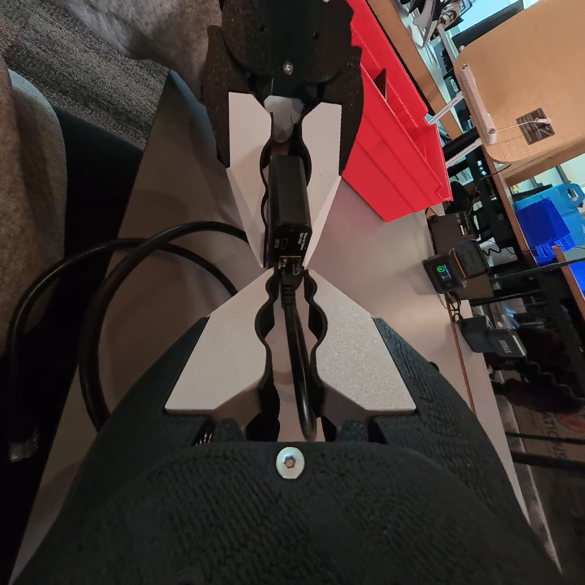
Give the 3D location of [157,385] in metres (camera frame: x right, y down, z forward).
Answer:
(-0.039, 0.027, 0.070)

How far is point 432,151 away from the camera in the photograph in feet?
1.436

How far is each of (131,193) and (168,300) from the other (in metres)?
0.078

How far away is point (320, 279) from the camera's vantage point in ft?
0.394

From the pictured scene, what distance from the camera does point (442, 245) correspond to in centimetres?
66.9

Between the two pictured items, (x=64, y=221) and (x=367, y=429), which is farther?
(x=64, y=221)

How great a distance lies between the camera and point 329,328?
9.0 centimetres

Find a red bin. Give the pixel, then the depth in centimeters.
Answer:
(395, 142), 30.8 centimeters

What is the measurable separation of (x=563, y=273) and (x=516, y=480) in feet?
4.396

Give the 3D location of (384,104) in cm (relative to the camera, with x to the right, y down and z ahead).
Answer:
(10.3, -21.0, 27.4)

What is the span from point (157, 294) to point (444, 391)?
0.533ft

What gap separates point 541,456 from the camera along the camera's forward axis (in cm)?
143.3

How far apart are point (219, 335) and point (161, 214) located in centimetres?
13.5

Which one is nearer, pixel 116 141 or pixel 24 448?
pixel 24 448

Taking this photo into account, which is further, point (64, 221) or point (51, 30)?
point (51, 30)

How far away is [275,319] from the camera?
0.220 m

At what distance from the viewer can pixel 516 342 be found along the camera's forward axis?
47.1 centimetres

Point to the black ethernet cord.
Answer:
(292, 332)

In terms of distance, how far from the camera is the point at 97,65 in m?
0.853
